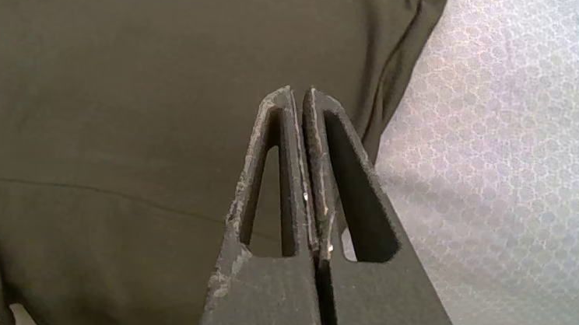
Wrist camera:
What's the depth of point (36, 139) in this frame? That's 23.2 cm.
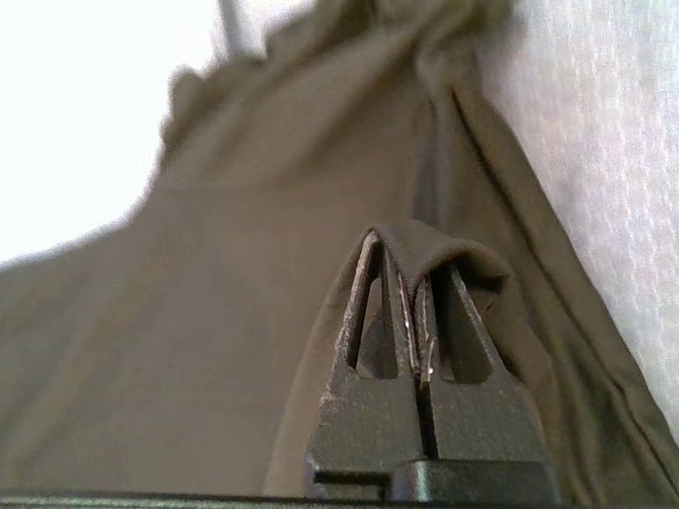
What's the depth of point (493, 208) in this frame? That's 18.2 cm.
